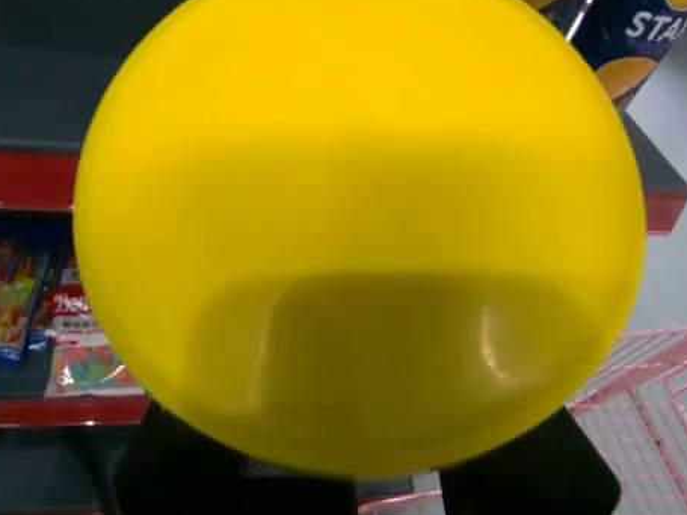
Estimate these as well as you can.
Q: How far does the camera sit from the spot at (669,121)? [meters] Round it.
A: approx. 2.60 m
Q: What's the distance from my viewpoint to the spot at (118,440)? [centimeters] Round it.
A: approx. 97 cm
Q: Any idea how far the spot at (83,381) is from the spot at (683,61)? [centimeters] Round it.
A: approx. 358 cm
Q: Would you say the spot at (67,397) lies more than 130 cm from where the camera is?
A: no
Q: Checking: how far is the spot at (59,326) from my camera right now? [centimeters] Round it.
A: approx. 66 cm
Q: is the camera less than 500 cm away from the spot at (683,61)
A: yes
